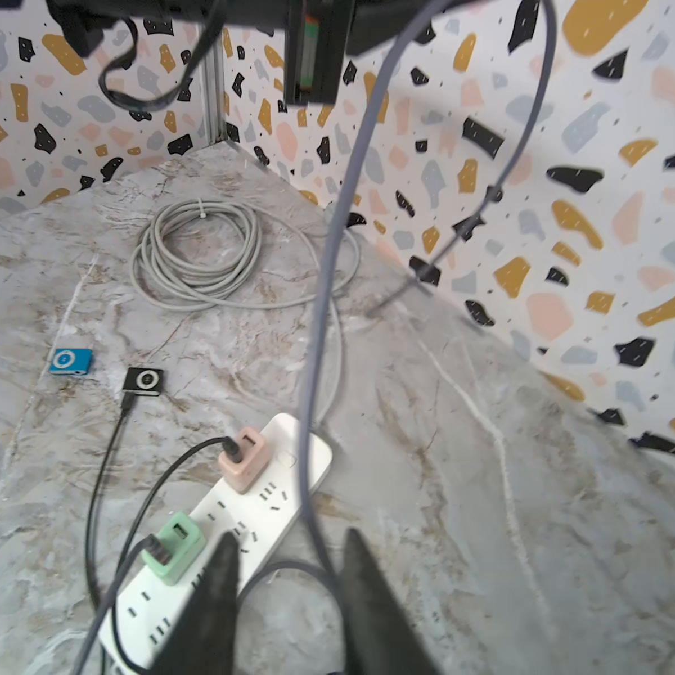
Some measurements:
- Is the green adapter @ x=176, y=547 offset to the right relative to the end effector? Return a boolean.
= false
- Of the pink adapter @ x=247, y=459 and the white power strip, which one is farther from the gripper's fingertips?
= white power strip
